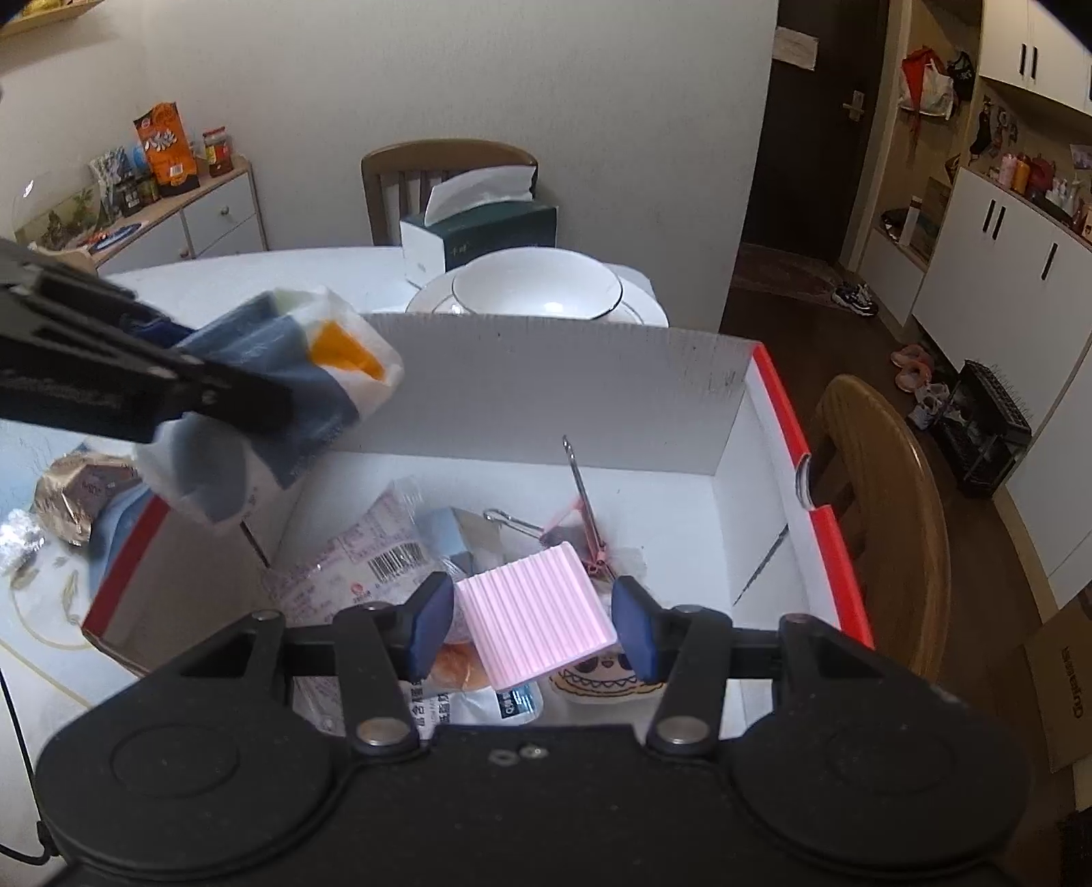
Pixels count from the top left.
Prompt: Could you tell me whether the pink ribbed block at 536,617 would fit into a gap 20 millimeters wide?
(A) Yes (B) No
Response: B

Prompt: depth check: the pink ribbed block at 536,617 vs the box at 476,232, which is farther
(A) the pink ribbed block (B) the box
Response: B

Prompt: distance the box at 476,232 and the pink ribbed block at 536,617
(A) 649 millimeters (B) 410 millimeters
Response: B

